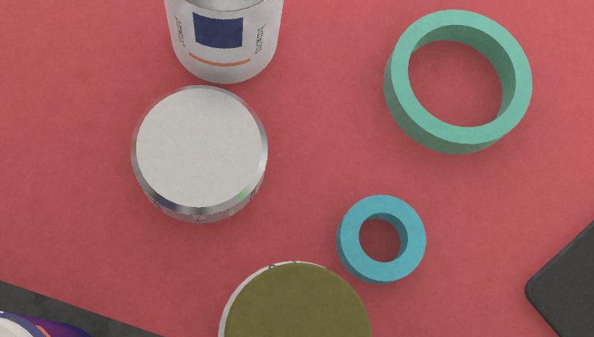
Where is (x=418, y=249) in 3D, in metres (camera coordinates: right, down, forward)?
(0.077, 0.051, 0.421)

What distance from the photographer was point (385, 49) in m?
0.48

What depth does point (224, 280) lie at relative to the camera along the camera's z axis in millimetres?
422

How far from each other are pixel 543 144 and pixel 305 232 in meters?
0.18

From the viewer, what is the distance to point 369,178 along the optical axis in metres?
0.45

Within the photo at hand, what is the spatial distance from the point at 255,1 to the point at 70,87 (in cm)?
16.2

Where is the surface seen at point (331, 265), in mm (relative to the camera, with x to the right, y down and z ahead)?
(22, 63, 432)

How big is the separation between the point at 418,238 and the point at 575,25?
0.711 ft

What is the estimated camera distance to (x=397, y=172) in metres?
0.45

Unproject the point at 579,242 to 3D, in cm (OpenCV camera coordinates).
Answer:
(19.0, 5.0, 44.4)

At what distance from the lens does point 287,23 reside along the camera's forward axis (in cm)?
47.6

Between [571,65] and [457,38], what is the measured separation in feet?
0.29

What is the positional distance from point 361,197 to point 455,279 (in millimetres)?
82

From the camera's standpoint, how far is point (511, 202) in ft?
1.50

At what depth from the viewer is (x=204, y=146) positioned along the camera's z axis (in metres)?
0.41

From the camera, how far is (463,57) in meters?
0.48

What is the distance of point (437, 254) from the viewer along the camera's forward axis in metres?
0.44
